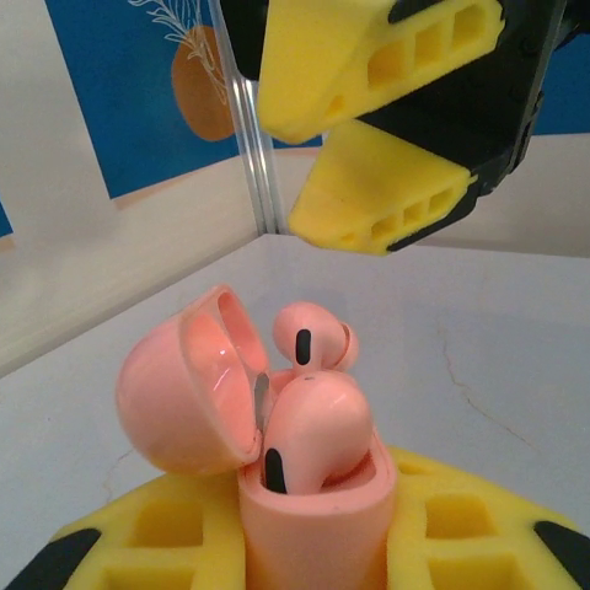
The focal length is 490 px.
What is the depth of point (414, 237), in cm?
18.3
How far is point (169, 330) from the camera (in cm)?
6.1
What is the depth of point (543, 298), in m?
0.472
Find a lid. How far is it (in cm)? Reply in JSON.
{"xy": [181, 382], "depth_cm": 5.5}
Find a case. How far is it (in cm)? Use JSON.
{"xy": [314, 523], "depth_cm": 5.6}
